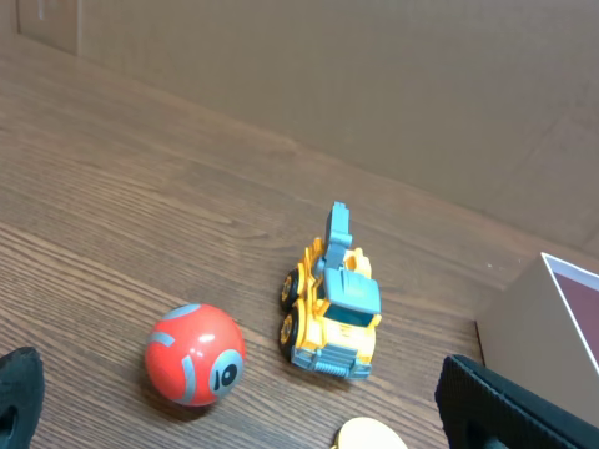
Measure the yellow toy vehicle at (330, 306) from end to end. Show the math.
Physical span ≈ 12.2 cm
Endpoints: (318, 371), (349, 213)
Apparent span = √((349 − 318)² + (371 − 213)²) = 161 px
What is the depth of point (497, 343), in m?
0.349
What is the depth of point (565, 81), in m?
0.483
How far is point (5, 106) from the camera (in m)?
0.467
